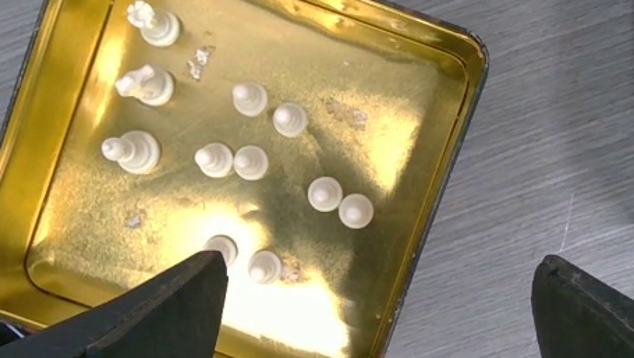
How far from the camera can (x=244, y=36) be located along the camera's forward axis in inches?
11.26

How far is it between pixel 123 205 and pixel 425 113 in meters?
0.147

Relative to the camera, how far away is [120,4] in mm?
291

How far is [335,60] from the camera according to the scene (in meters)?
0.282

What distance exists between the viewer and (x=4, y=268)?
10.91 inches

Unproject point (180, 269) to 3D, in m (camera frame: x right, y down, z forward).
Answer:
(-0.028, 0.019, 0.132)

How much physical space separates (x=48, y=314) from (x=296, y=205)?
114 mm

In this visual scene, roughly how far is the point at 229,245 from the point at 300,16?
11.2 cm

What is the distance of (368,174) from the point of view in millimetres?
281

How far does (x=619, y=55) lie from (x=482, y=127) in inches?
2.89

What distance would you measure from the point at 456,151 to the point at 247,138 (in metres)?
0.103

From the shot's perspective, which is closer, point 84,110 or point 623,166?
point 623,166

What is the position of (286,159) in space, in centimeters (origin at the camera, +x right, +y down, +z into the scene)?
(-1.3, -0.9, 28.4)

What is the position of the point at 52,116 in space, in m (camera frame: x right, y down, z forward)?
(-0.113, -0.027, 0.276)

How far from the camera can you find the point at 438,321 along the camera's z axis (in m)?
0.282

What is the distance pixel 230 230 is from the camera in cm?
28.8

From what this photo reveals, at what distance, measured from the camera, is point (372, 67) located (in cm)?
28.1

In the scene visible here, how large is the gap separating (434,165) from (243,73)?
3.87 inches

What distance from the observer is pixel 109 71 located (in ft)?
0.958
